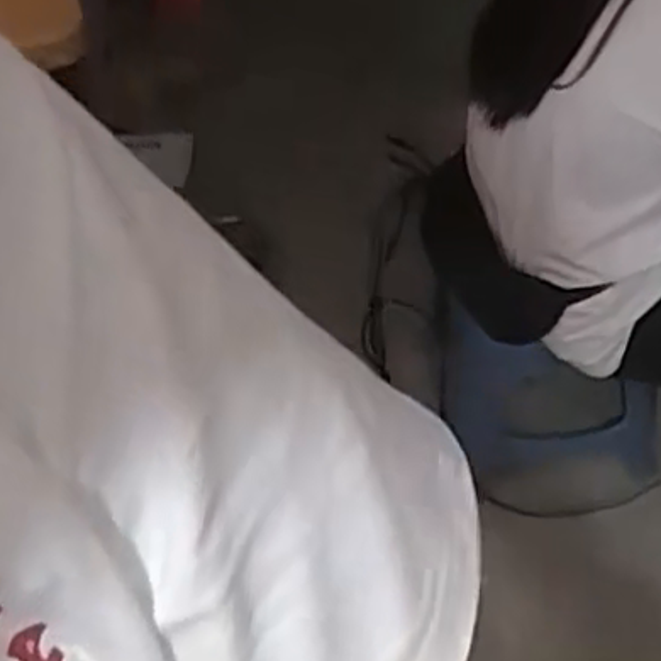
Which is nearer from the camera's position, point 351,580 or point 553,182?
point 351,580

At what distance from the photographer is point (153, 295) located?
217 mm

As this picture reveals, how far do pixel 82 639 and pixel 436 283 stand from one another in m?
1.166

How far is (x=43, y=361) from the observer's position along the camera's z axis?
0.201m

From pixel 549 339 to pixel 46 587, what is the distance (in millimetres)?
1064

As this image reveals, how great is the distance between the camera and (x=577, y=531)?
1366 millimetres

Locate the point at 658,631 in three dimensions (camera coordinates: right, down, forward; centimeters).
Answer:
(37.6, 34.0, 123.4)

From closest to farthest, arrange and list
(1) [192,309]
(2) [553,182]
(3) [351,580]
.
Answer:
(1) [192,309]
(3) [351,580]
(2) [553,182]

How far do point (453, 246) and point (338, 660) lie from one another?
107.8cm

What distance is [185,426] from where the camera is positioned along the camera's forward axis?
230 millimetres

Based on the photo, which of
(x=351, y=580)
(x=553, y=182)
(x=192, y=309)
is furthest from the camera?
(x=553, y=182)

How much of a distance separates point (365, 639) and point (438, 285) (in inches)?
44.03

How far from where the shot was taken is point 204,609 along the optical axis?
0.252 meters

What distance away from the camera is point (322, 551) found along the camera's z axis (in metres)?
0.275

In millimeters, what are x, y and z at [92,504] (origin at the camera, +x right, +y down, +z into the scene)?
(-47, 34, 225)

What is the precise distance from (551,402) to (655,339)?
0.159 m

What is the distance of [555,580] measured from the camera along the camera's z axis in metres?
1.285

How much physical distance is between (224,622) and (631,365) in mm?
1206

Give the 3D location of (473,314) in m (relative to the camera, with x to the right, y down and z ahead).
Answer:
(0.179, -0.021, 1.319)

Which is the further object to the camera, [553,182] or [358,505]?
[553,182]

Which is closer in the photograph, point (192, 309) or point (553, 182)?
point (192, 309)

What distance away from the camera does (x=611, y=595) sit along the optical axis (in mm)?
1249

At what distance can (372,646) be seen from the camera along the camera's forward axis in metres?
0.288
